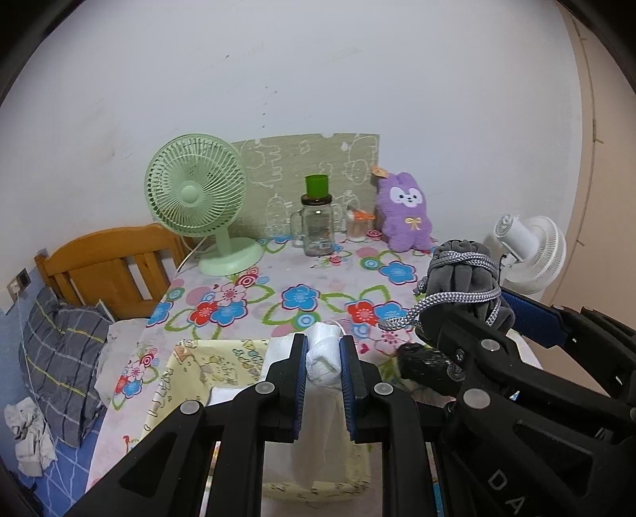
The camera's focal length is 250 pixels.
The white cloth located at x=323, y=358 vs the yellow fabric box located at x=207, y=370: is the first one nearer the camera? Yes
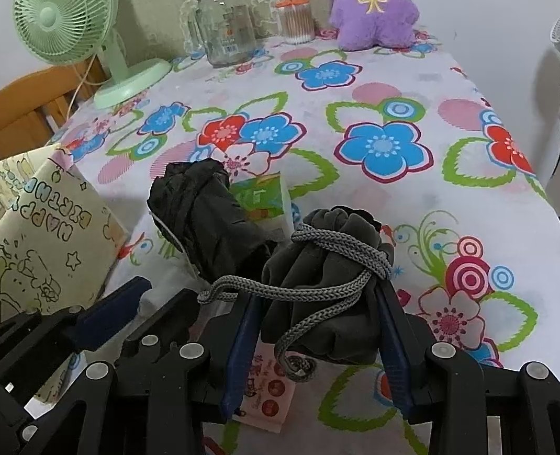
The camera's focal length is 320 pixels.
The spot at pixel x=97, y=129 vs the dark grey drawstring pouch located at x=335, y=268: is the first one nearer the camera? No
